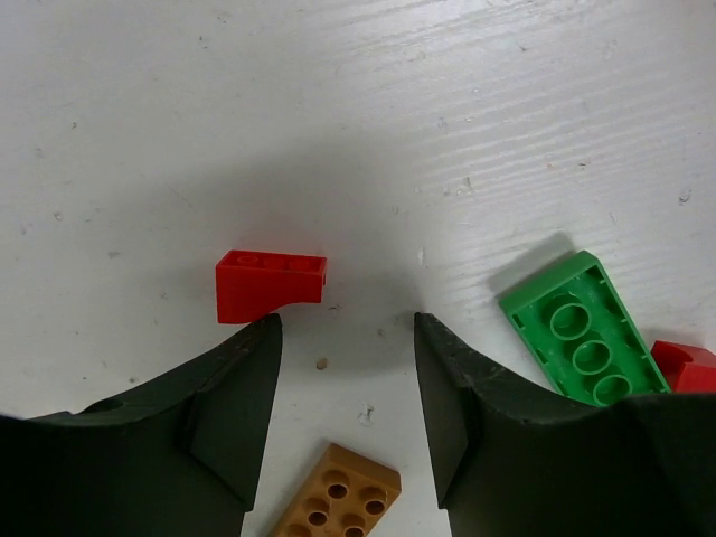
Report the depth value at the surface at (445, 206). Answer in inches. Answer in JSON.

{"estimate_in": 5.4}

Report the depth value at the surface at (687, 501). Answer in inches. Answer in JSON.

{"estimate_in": 1.2}

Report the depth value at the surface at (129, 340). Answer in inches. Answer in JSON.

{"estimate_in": 6.1}

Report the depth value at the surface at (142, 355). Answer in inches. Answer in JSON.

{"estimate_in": 6.2}

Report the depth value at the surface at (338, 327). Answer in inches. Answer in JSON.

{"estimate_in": 6.0}

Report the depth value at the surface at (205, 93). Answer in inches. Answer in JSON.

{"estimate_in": 5.0}

